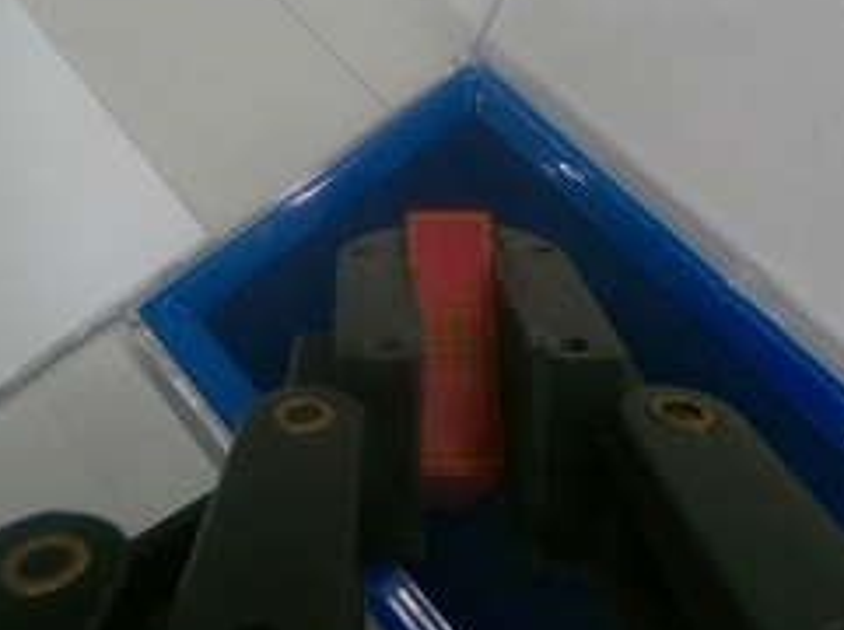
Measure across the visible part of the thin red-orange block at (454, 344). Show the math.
Physical size ~ 3.8 cm
Edge pixels: (450, 210), (460, 500)
Apparent size = sqrt((460 - 450)**2 + (500 - 210)**2) = 290 px
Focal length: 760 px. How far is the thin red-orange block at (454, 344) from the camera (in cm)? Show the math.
Depth = focal length * physical size / apparent size = 760 * 3.8 / 290 = 10.0 cm
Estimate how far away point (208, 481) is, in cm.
13.5
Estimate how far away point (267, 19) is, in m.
0.180
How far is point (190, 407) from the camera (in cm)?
14.1
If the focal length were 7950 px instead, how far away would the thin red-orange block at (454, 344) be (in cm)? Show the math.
Depth = focal length * physical size / apparent size = 7950 * 3.8 / 290 = 104.2 cm
